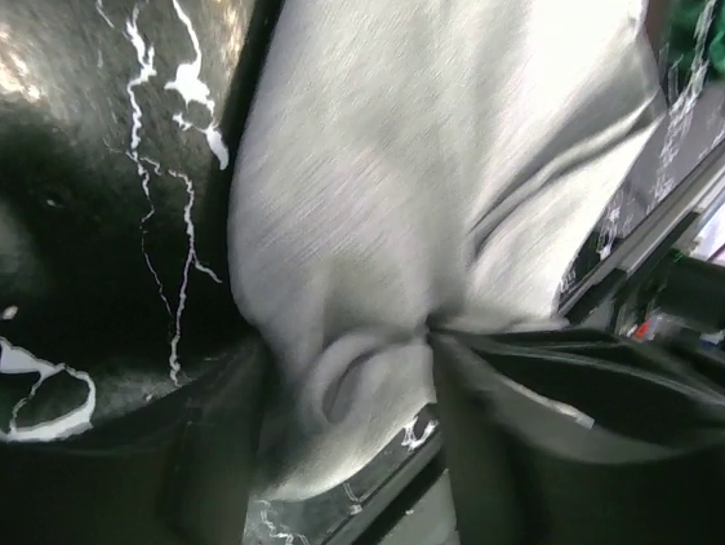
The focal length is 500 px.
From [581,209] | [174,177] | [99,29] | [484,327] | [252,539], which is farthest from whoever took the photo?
[581,209]

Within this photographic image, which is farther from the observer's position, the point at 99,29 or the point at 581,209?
the point at 581,209

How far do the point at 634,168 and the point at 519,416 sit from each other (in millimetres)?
333

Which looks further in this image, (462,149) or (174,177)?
(462,149)

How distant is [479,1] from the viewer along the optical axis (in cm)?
17.0

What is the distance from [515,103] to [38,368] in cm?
18.4

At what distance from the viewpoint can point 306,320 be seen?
156mm

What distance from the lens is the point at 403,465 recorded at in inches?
10.08

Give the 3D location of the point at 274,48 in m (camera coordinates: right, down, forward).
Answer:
(-0.023, -0.057, 0.129)

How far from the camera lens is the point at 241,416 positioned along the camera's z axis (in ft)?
0.378

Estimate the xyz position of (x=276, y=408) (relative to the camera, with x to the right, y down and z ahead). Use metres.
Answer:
(-0.027, 0.043, 0.158)

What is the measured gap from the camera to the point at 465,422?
111mm

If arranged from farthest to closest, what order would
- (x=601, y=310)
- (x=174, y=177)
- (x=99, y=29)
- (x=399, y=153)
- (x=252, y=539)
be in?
1. (x=601, y=310)
2. (x=252, y=539)
3. (x=399, y=153)
4. (x=174, y=177)
5. (x=99, y=29)

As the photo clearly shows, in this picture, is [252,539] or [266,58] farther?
[252,539]

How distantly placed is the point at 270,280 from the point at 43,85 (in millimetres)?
73

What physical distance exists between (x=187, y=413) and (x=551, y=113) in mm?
202

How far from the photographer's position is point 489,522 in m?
0.091

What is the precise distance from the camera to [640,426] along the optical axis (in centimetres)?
12.4

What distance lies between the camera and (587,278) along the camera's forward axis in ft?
1.185

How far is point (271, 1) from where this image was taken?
0.409 ft

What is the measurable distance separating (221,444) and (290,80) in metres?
0.091

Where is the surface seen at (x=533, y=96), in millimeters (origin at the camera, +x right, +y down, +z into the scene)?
(71, -73, 208)
